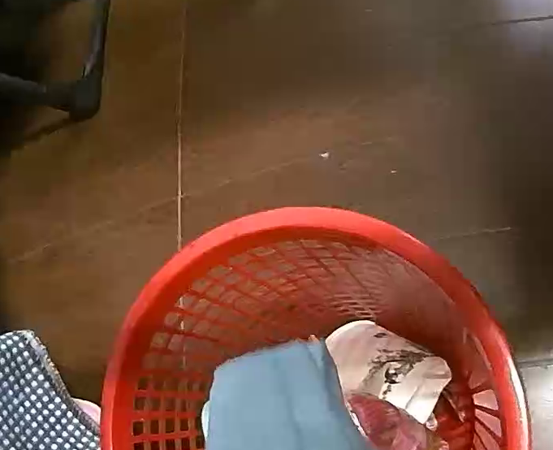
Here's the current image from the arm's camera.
Prompt: Okay, point (316, 201) versus point (54, 383): which one's closer to the camera?
(A) point (54, 383)
(B) point (316, 201)
Response: (A)

Prompt: Camera distance of point (92, 100)?
(A) 110.3cm
(B) 204.9cm
(C) 59.3cm
Response: (C)

Prompt: How far does the camera sit from point (80, 316)?
(A) 35.7cm
(B) 51.6cm
Response: (B)

Prompt: Checking: how far is point (92, 183) from my camera right now?
(A) 56.3cm
(B) 129.1cm
(C) 85.3cm
(D) 37.2cm
Response: (A)

Prompt: Is point (106, 196) less than 90cm away from where the picture was taken?
(A) No
(B) Yes
Response: (B)

